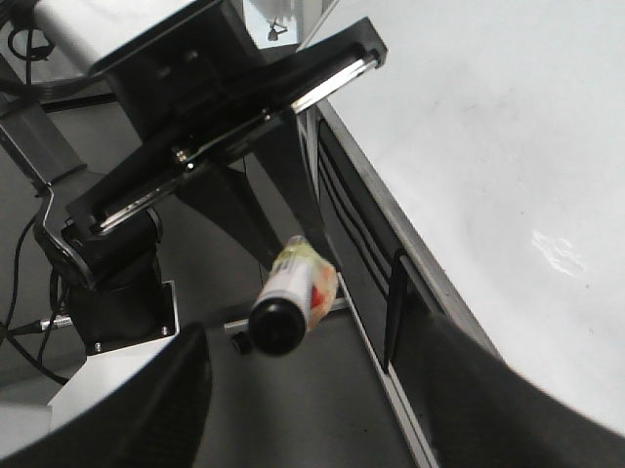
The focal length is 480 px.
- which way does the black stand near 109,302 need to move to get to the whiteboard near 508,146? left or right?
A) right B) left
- A
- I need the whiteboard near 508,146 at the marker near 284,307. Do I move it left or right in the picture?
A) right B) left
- B
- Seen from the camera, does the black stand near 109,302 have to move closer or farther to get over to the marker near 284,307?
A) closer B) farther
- A
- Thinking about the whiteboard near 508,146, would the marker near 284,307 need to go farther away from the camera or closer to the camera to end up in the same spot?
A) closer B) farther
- B
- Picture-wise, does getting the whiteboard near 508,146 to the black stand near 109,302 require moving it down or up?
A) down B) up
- A
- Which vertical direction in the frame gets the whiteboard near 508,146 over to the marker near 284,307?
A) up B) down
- B
